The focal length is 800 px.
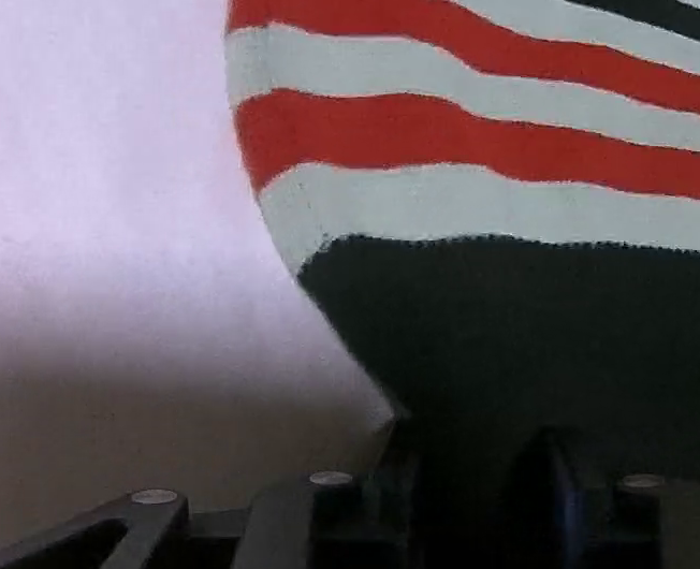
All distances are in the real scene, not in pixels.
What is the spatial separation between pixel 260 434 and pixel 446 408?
3.6cm

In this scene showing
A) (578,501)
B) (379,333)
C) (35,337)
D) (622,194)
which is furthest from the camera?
(622,194)

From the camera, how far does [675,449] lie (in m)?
0.168

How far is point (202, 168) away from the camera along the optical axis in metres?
0.158

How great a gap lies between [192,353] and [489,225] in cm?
7.0

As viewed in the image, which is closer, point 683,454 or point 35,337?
point 35,337

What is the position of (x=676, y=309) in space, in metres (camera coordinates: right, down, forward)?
(0.078, 0.007, 0.182)

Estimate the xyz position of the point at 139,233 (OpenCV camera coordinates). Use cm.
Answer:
(-4.0, -0.9, 14.9)

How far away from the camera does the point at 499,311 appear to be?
16.6 cm

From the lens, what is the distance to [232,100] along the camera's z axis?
0.545 ft

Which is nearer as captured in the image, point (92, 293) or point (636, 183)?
point (92, 293)

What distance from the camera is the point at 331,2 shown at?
182mm

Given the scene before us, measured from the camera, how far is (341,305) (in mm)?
157

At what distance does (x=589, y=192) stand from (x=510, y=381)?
56mm

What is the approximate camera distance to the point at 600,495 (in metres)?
0.103

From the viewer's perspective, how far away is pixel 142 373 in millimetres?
141

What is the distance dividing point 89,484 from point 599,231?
0.413ft

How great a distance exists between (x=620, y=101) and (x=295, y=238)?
10.2 cm

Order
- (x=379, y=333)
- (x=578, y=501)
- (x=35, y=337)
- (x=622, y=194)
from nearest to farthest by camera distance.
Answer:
(x=578, y=501) < (x=35, y=337) < (x=379, y=333) < (x=622, y=194)

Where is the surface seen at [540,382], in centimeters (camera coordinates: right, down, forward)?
(3.9, 2.1, 16.2)

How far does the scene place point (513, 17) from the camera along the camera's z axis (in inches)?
7.97

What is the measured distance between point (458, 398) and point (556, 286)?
0.123 ft

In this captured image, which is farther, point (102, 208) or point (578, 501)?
point (102, 208)
